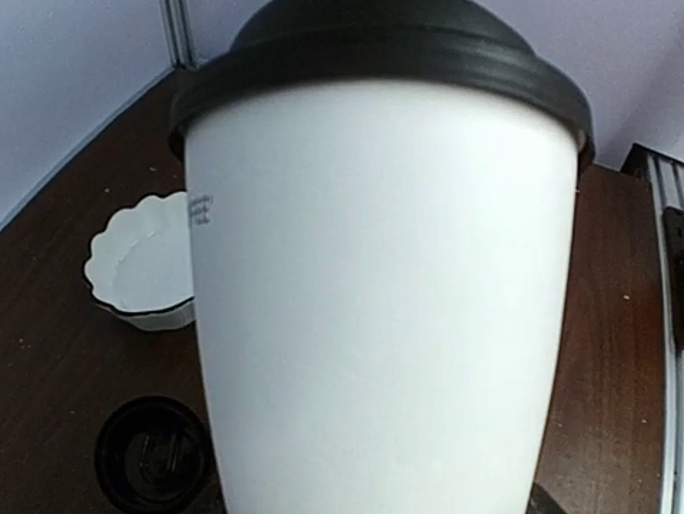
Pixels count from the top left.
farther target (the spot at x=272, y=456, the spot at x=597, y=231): spot at x=597, y=231
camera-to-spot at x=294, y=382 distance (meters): 0.066
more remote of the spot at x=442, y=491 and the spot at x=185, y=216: spot at x=185, y=216
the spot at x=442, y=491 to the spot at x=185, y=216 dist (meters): 0.421
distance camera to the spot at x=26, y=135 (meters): 0.501
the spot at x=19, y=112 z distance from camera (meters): 0.480
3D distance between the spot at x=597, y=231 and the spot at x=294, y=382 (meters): 0.491
